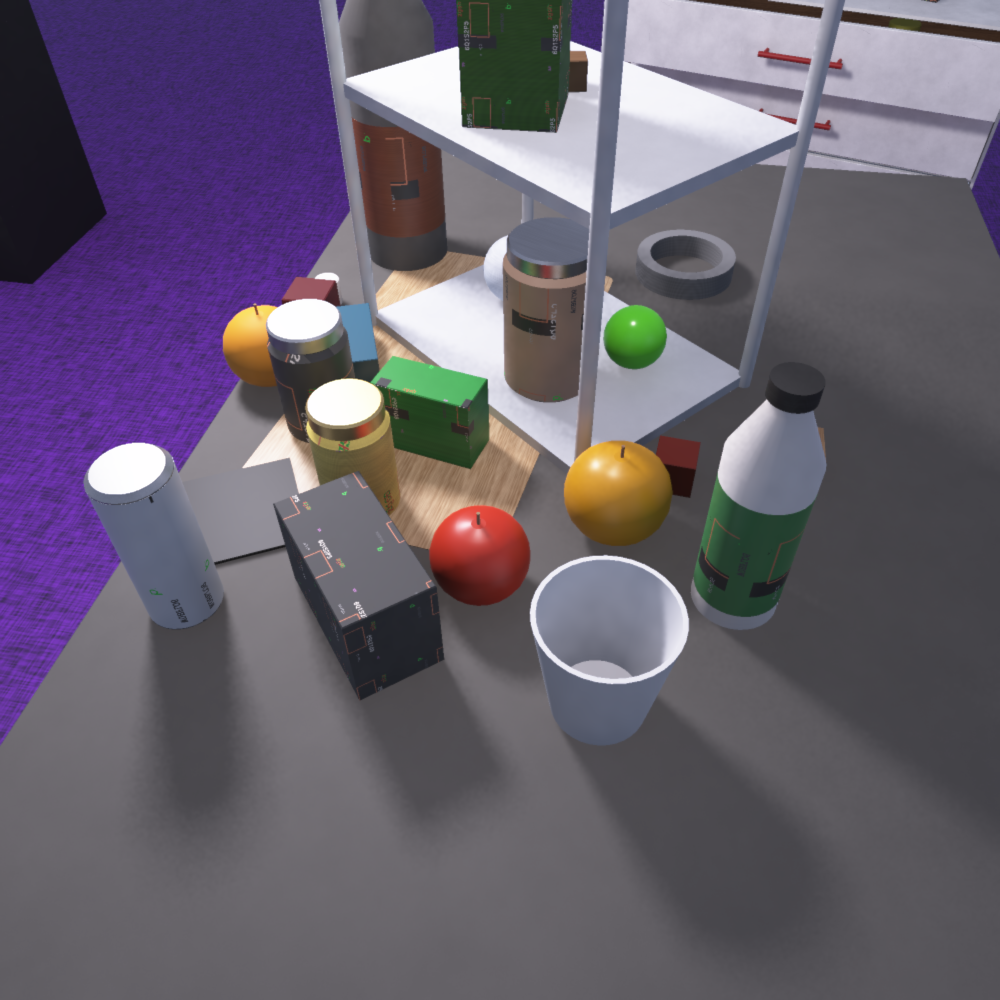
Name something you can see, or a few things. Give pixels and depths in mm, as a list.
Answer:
- box (362, 583): 520 mm

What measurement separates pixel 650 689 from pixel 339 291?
0.565 meters

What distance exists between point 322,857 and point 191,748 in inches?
4.52

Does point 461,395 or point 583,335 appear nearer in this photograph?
point 583,335

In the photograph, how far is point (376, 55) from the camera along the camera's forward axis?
768 millimetres

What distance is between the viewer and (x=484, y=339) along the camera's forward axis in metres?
0.815

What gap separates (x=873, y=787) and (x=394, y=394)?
1.428 ft

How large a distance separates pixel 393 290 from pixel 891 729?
628 mm

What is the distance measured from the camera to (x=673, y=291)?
87.6cm

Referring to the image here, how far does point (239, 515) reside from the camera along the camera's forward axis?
668 mm

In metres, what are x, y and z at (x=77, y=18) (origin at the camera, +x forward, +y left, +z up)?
(3.912, 1.946, 2.218)

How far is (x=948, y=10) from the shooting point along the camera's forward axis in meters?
1.635

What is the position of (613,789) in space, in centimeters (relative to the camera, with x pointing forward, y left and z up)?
(51.0, -6.8, -17.4)

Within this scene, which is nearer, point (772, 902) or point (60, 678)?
point (772, 902)

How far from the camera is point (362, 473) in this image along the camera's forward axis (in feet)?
2.021

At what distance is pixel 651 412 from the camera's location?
736 millimetres

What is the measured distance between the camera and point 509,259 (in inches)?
26.43

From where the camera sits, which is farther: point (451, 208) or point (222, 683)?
point (451, 208)
